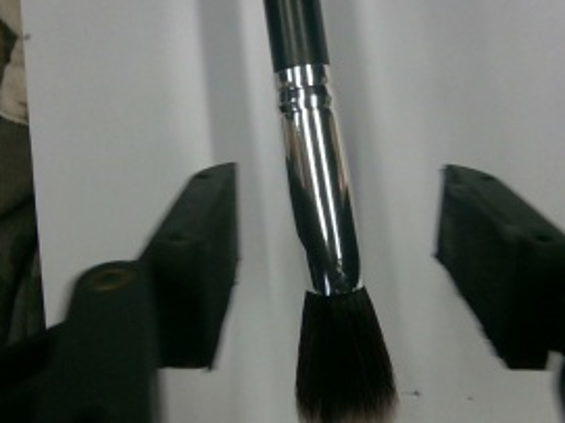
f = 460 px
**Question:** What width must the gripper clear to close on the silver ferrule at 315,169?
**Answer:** 1.1 centimeters

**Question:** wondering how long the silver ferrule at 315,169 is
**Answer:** My estimate is 4.4 centimeters.

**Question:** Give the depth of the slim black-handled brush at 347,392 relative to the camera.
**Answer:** 8.4 centimeters.

